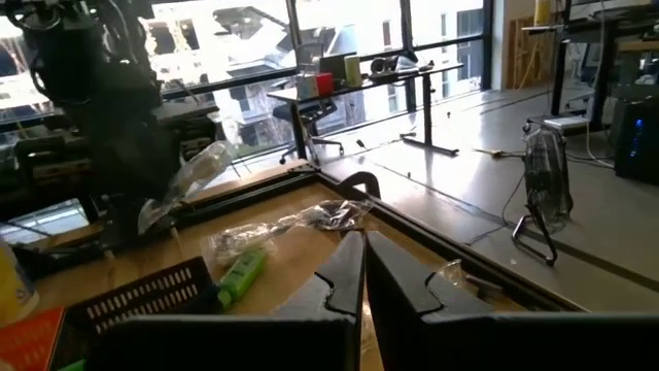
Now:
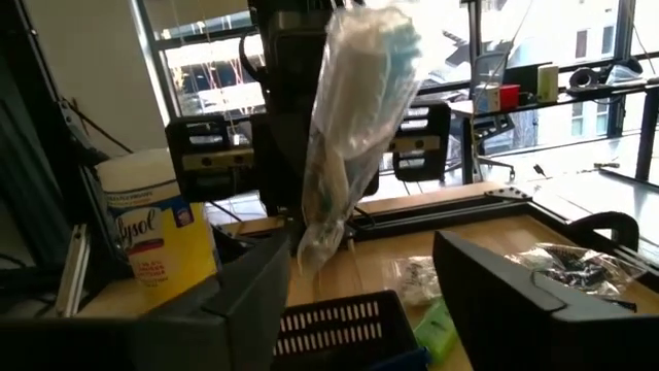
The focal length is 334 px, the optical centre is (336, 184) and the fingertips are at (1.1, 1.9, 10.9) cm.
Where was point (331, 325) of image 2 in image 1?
[151, 296]
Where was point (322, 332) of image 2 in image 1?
[145, 304]
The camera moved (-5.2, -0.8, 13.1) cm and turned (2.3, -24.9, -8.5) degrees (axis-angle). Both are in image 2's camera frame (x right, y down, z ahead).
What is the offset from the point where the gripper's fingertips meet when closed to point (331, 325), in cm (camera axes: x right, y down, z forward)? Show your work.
Match in image 1: (151, 296)
Lens distortion: small
Without the rotation = (151, 296) rotated by (-2.3, 24.9, 8.5) degrees = (298, 280)
Parallax in y = 280 − 325 = -45 px
Pixels from centre = 280 − 184 = 96 px
Depth = (focal length × move down − pixels from centre × move ahead) ÷ parallax = (334 × (-0.8) − 96 × 13.1) ÷ (-45) = (-267.2 − 1257.6) ÷ (-45) = -1524.8 ÷ (-45) = 33.9 cm
Right of the camera = (x − centre x) × depth ÷ focal length = (331 − 336) × 33.9 ÷ 334 = -0.5 cm
Down from the camera = (y − centre y) × depth ÷ focal length = (325 − 184) × 33.9 ÷ 334 = 14.3 cm
From the fingertips = (right, down, depth) − fingertips = (-0.5, 14.3, 33.9) − (1.1, 1.9, 10.9) = (-1.6, 12.4, 23.0) cm
If I closed now, would that point be between the fingertips? no
